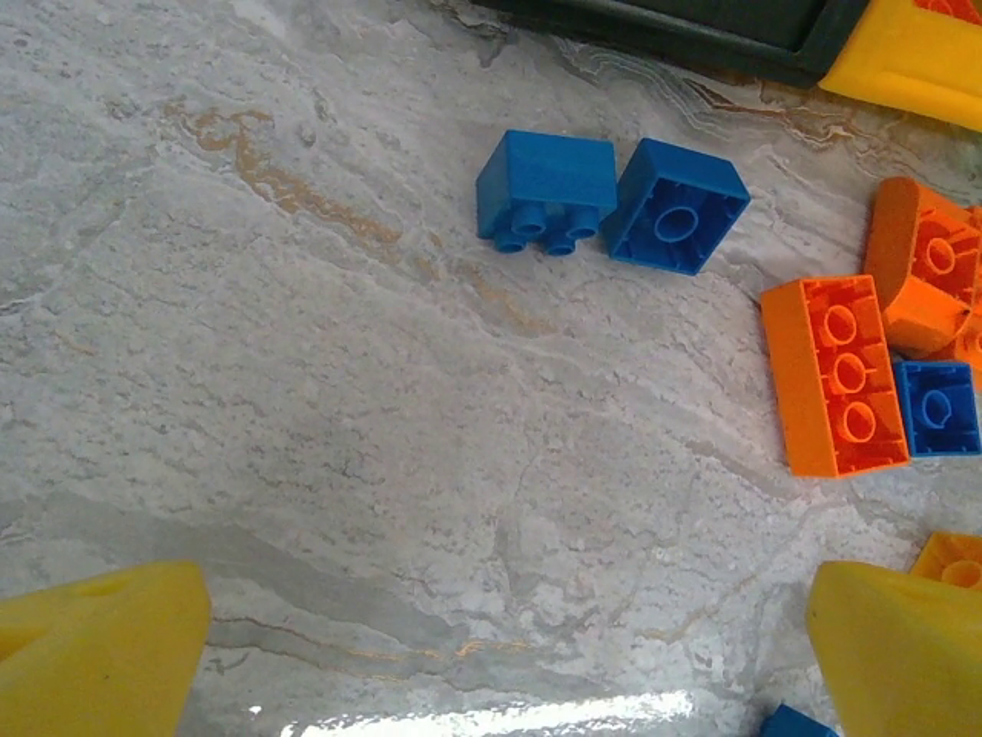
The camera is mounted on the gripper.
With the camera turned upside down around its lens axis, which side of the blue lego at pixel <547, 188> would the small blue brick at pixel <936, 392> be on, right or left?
Left.

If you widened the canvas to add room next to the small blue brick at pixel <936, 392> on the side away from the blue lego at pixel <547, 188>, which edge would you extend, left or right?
Right.

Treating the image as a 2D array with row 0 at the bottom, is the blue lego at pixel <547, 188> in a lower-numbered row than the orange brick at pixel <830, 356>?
No.

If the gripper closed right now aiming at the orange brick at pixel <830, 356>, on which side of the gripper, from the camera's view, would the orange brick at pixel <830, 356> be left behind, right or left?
Right.

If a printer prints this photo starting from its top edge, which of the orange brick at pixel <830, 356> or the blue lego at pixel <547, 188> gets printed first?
The blue lego.

